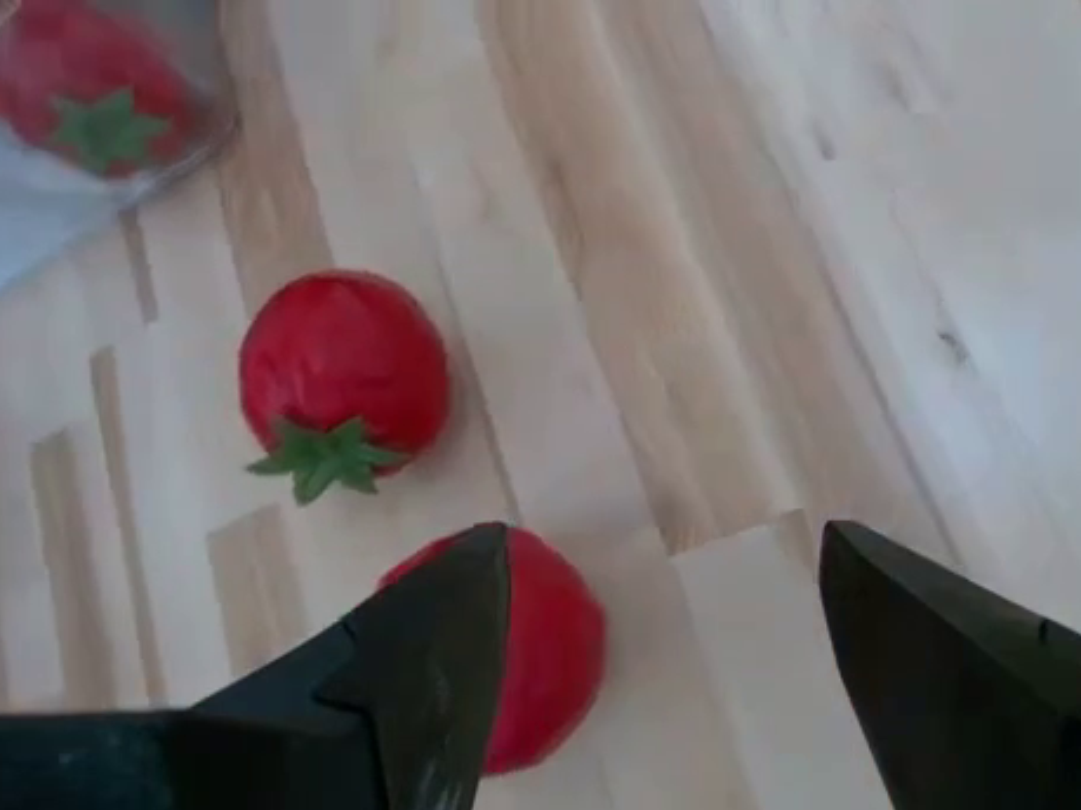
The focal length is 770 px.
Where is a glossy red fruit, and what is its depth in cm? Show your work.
Pixel: (556, 625)
Endpoints: (540, 759), (560, 555)
Size in pixels = √((560 - 540)² + (759 - 555)²) = 205 px
True size ≈ 5.5 cm
Depth = focal length · true size / size in pixels = 770 · 5.5 / 205 = 20.7 cm
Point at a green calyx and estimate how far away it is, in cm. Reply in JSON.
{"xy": [107, 133], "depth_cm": 29.8}
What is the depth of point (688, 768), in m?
0.230
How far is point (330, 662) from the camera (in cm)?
6.6
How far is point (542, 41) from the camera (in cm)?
28.6
